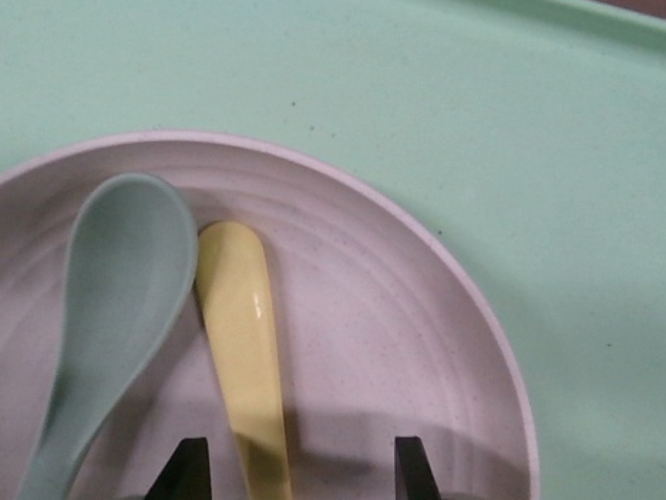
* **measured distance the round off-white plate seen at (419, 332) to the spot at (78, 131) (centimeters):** 12.4
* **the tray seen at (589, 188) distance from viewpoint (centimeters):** 17.2
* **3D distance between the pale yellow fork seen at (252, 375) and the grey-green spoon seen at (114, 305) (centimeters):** 4.5
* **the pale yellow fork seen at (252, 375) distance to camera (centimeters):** 16.3
